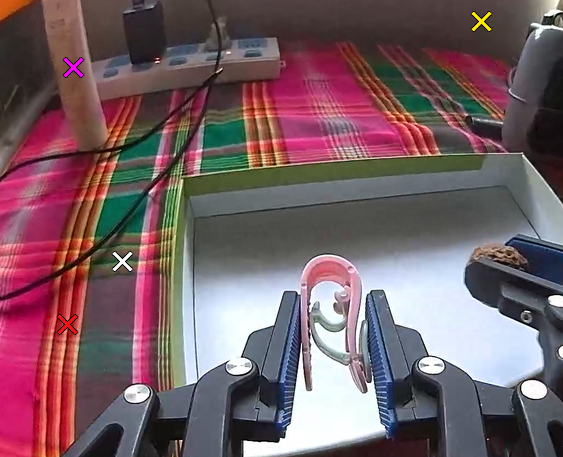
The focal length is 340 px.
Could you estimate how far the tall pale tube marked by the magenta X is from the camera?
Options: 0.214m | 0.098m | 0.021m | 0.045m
0.214m
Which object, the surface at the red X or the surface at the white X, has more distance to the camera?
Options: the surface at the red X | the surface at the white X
the surface at the white X
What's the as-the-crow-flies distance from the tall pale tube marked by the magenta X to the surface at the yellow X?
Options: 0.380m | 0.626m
0.626m
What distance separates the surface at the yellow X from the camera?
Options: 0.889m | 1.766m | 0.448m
0.448m
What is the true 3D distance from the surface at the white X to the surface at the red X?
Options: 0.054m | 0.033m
0.054m
